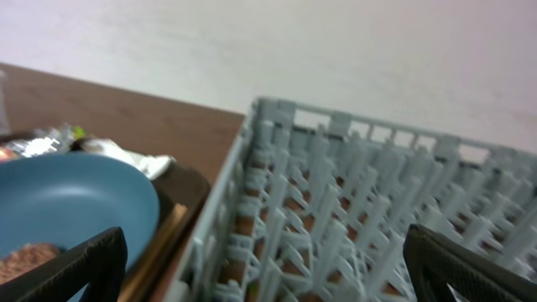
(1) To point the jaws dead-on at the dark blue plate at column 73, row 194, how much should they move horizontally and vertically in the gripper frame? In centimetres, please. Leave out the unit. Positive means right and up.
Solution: (-22.1, -10.3)
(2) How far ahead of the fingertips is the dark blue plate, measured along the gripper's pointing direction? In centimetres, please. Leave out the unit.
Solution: 18.5
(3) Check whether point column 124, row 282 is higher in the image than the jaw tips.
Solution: no
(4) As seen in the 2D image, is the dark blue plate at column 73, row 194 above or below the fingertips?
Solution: above
